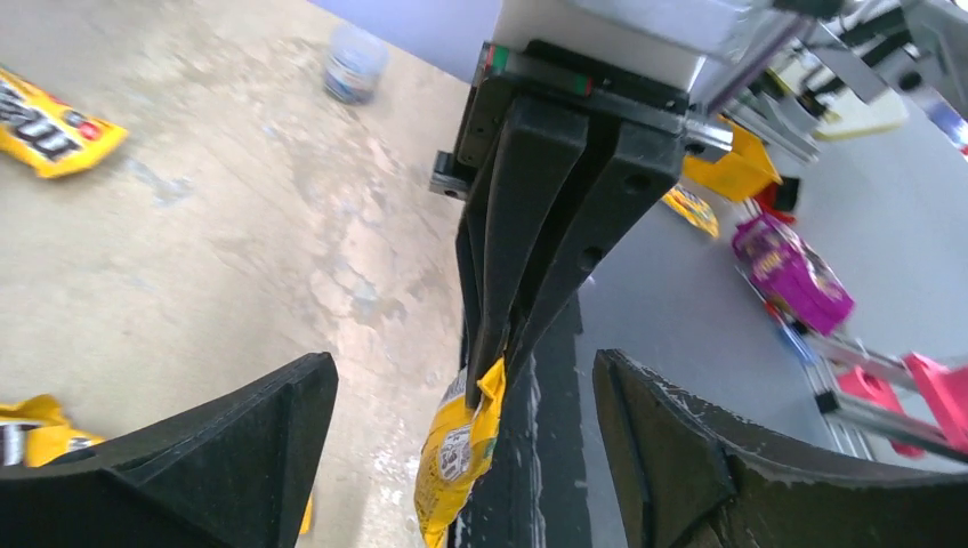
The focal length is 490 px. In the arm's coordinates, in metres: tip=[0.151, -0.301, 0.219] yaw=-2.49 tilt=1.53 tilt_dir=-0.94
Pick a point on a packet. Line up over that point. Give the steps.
Packet: at (58, 139)
Where the gripper would land: (317, 520)
Gap right in the image ~ -0.222 m
Gap up in the image ~ 0.202 m
Image right, in the arm's axes = (cos(yaw), sin(yaw)) = (cos(-2.49), sin(-2.49)) = (-0.795, -0.606)
Image up, in the arm's axes = (-sin(yaw), cos(yaw)) = (0.606, -0.795)
Move = gap right * image right + gap up * image up = -0.222 * (-0.795, -0.606) + 0.202 * (0.606, -0.795) = (0.299, -0.026) m
Goal = tip + move = (0.151, -0.301) + (0.299, -0.026) = (0.450, -0.327) m
Length of the move = sqrt(0.299**2 + (-0.026)**2) = 0.300 m
Lined up before moving (within 0.02 m)? 0.300 >= 0.02, so no
